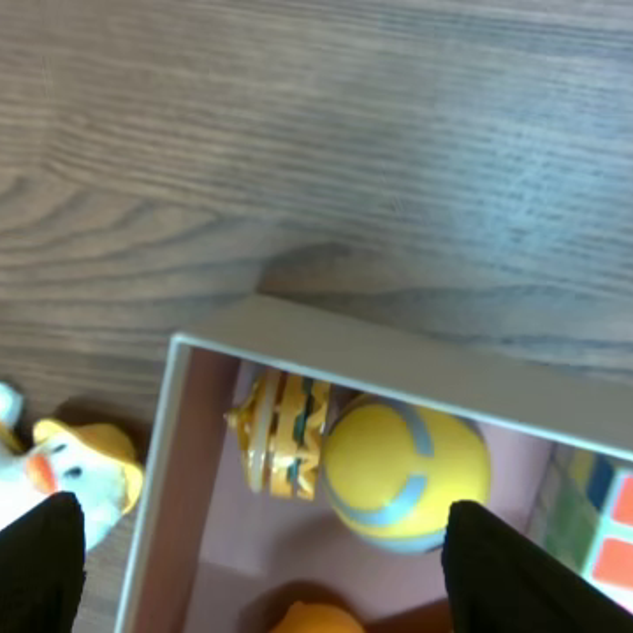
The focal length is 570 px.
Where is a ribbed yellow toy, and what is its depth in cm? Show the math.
Pixel: (403, 459)
Edges: (323, 457), (486, 499)
Size in the image = √((486 - 323)² + (499 - 457)²) = 168 px
True size ≈ 5.4 cm
Distance = focal length · true size / size in the image = 570 · 5.4 / 168 = 18.3 cm
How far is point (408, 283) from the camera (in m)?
0.228
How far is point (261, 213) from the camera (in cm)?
23.6
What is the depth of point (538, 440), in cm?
22.5
